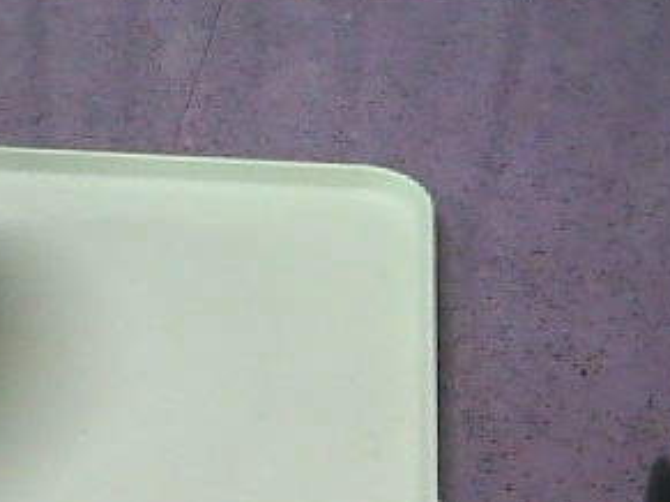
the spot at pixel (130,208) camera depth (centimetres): 52
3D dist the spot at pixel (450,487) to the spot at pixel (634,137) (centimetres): 26
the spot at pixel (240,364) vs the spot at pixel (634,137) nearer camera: spot at pixel (240,364)
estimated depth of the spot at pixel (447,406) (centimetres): 43
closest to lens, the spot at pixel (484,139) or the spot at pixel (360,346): spot at pixel (360,346)
